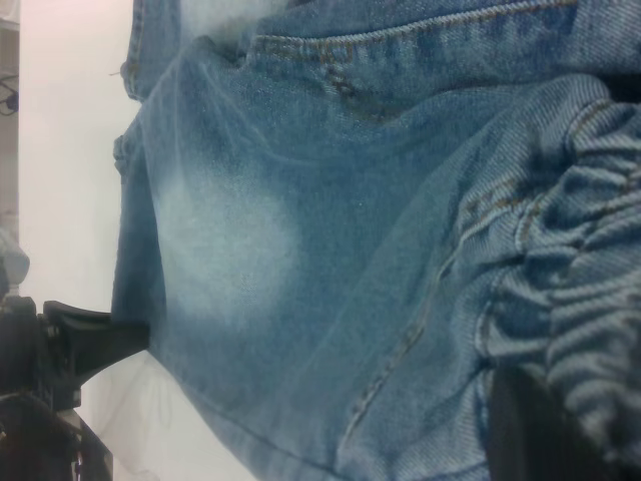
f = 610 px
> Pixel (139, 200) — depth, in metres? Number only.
0.46
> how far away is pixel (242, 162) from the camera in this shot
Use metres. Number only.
0.33
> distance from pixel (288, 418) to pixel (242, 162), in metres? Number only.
0.14
